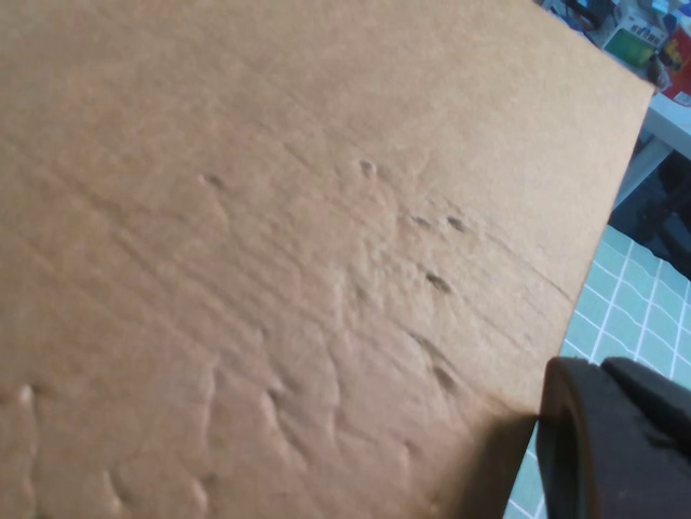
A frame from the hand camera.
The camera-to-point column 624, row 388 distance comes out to 10.2cm.
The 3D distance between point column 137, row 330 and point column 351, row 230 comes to 4.2cm.
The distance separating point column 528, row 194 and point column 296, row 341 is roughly 7.0cm.
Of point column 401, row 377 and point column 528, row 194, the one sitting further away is point column 528, row 194.
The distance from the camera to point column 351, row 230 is 11.8cm.
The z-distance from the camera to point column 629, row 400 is 9.8cm.
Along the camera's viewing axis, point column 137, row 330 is 9.2cm out.
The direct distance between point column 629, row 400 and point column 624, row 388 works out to 0.4cm.
